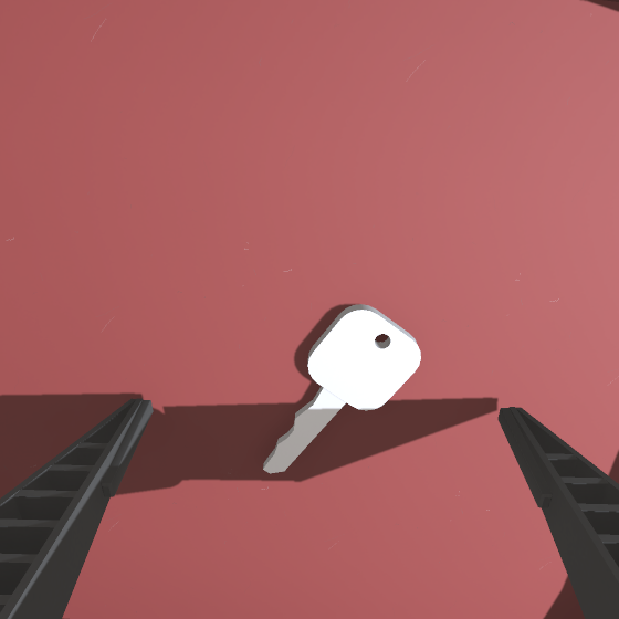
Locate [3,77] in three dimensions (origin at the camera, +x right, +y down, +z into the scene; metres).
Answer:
(-0.064, -0.049, 0.107)

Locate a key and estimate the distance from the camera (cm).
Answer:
[348, 375], 12.8 cm

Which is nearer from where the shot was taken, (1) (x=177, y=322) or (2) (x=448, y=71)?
(2) (x=448, y=71)

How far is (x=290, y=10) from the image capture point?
0.10 metres

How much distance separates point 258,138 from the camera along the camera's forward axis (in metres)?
0.11

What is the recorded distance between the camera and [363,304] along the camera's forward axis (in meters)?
0.12

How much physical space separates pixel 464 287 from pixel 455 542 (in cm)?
8.1

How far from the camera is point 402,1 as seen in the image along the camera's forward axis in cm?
10.2

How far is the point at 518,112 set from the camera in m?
0.11

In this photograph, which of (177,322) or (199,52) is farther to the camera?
(177,322)

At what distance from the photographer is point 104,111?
0.11 metres

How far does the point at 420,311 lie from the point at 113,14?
9.3 centimetres

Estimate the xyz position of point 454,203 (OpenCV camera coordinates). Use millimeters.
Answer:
(33, -24, 116)

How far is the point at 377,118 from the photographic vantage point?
110 millimetres

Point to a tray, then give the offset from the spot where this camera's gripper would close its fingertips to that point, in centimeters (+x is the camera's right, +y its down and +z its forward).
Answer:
(277,221), offset (-1.1, -4.6, -1.4)

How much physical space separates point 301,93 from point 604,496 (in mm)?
106

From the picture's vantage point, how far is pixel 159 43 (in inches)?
4.12

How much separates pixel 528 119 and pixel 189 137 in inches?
2.90
